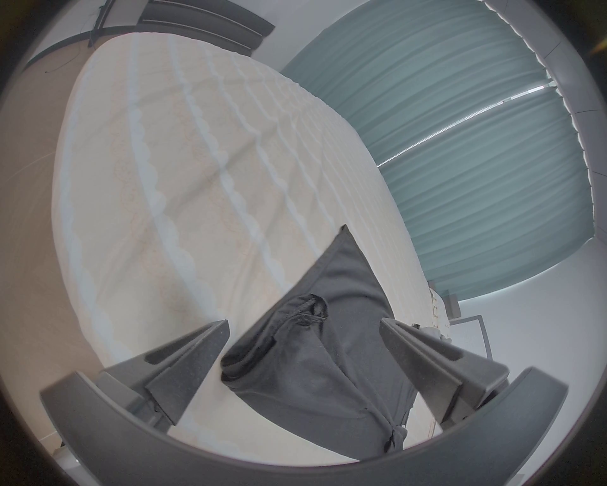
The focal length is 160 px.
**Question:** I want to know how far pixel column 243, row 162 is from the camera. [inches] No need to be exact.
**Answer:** Depth: 7 inches.

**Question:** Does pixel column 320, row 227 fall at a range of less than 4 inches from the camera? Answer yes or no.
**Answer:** No

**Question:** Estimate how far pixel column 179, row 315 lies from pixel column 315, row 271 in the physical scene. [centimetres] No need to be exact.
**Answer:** Estimated: 16 centimetres.

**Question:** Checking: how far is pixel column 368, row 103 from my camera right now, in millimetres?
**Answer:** 1196 millimetres or so.

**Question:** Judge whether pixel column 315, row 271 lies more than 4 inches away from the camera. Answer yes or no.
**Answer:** Yes

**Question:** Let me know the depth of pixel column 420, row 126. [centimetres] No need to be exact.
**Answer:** I'd estimate 105 centimetres.

